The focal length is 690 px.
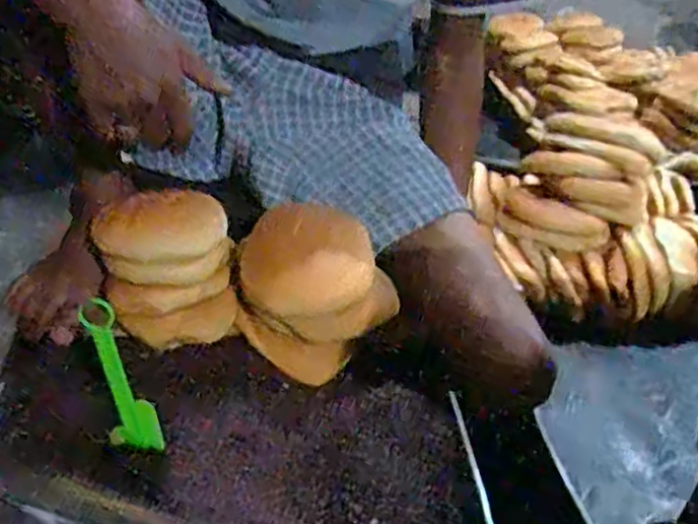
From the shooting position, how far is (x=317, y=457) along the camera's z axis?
2.141 ft

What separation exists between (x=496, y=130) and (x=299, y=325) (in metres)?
1.413

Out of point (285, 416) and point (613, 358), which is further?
point (613, 358)

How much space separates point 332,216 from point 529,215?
0.437 m

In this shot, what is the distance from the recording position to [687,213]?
3.811 feet

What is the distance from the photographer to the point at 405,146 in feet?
2.679

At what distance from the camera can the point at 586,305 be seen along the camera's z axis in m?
1.030

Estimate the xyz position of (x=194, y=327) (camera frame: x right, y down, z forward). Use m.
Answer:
(-0.156, 0.066, 0.691)

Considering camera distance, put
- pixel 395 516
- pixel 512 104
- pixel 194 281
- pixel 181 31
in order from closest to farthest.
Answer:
pixel 395 516 → pixel 194 281 → pixel 181 31 → pixel 512 104

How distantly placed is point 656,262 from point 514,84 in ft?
3.398

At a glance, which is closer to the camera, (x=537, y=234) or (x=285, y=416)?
(x=285, y=416)

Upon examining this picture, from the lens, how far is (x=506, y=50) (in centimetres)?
198.1

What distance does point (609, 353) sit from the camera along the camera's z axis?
3.412ft

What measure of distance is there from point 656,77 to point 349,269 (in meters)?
1.281

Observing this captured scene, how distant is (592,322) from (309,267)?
0.520m

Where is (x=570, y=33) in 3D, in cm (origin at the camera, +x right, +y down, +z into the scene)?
(61.8, -63.9, 198.5)

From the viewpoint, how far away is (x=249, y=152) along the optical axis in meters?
0.817

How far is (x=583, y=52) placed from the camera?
1.977 m

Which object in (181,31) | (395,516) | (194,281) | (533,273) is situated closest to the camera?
(395,516)

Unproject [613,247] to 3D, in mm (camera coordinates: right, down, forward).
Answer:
(380, -21, 1029)

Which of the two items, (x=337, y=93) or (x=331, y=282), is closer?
(x=331, y=282)

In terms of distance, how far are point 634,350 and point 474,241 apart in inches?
16.86

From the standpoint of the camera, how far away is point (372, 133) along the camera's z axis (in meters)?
0.816
